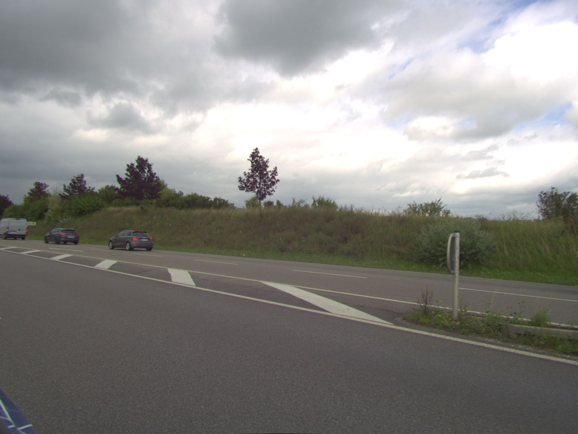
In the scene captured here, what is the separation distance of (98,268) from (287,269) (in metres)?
6.72

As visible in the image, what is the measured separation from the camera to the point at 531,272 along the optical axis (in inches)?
583

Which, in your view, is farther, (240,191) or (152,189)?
(152,189)

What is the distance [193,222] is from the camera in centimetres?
3407

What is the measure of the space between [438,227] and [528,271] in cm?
386

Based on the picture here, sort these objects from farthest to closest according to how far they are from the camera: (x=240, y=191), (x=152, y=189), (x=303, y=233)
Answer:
(x=152, y=189) > (x=240, y=191) > (x=303, y=233)

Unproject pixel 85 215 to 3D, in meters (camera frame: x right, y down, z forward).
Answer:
(-32.04, -0.19, 55.89)

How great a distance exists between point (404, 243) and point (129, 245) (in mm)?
17331

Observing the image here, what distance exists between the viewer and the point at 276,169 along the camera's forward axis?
29848 millimetres

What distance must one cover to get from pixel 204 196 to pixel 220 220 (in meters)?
13.6

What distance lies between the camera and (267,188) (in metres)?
29.9

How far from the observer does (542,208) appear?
23.3 metres

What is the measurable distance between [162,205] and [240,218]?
75.0ft

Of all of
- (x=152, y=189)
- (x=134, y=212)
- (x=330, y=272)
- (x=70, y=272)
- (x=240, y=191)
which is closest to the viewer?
(x=70, y=272)

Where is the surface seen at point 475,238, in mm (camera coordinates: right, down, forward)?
(8492, 935, 16630)

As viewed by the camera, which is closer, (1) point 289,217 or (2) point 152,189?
(1) point 289,217

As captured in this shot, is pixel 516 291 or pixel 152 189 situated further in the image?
pixel 152 189

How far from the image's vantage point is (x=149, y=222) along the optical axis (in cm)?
3926

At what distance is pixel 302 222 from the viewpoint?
26.3 meters

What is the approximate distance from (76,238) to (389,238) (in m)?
27.1

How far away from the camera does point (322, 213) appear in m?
26.5

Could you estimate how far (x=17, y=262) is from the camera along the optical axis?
14.4m

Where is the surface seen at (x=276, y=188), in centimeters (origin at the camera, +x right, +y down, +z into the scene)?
(-107, -232, 3014)
